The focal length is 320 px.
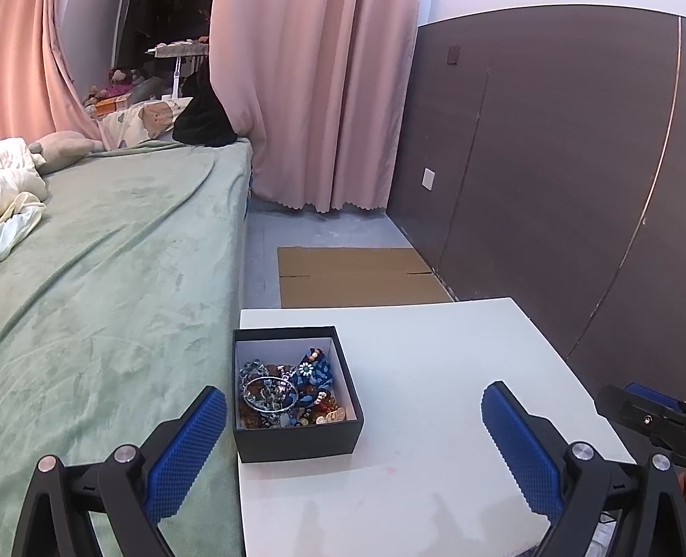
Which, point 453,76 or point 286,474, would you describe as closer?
point 286,474

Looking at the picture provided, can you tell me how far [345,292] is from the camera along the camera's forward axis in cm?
123.9

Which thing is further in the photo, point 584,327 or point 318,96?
point 318,96

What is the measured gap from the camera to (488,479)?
24.3 centimetres

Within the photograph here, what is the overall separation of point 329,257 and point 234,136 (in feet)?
2.364

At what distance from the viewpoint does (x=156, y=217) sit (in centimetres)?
60.6

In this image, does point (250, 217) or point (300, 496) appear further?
point (250, 217)

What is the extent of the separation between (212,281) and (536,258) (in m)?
0.851

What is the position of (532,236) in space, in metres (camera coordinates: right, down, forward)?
(0.565, -0.131, 0.843)

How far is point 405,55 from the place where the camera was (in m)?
1.379

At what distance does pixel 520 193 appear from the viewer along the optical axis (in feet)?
2.892

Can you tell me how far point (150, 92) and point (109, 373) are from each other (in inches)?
85.61

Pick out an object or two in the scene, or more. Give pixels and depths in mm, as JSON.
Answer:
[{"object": "jewelry", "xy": [284, 395], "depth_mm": 281}, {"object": "black box", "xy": [297, 437], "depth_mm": 229}, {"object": "bench", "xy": [460, 353], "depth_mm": 393}]

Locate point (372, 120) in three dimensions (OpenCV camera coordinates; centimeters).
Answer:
(14.9, -82.6, 153.4)

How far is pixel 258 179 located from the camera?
1.669 meters

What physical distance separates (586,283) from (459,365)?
0.554 metres

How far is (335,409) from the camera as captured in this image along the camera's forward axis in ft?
0.939

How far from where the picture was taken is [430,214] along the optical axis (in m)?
1.439
